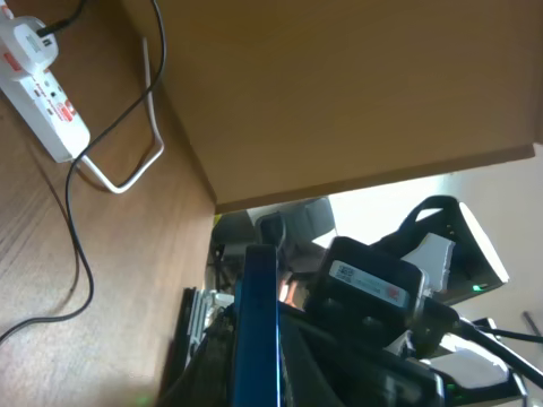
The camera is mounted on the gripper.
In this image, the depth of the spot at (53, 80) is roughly 0.425 m.
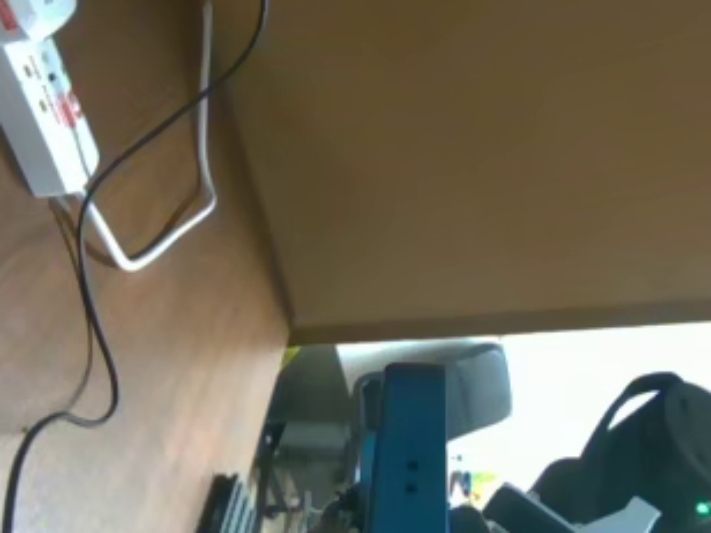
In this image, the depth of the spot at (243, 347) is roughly 0.854 m.
